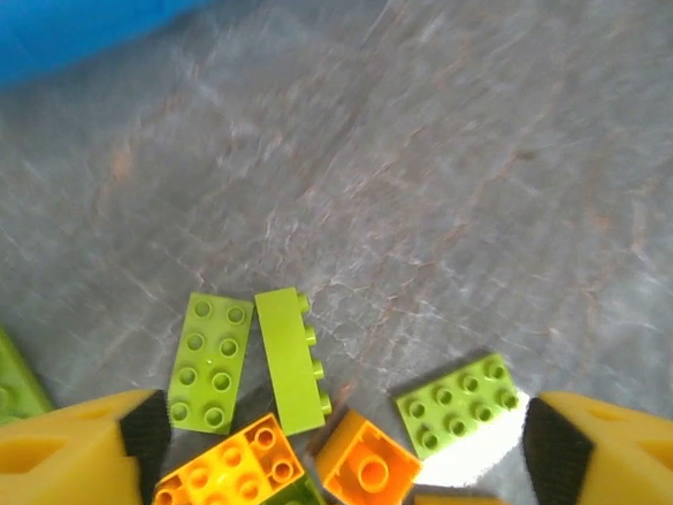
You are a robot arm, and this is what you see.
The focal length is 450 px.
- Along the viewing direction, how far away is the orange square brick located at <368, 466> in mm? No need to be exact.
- 199 millimetres
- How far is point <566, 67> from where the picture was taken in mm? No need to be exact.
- 299 millimetres
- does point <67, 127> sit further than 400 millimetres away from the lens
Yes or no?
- No
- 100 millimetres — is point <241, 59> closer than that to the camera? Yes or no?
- No
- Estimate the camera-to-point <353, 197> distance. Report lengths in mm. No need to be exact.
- 257 millimetres
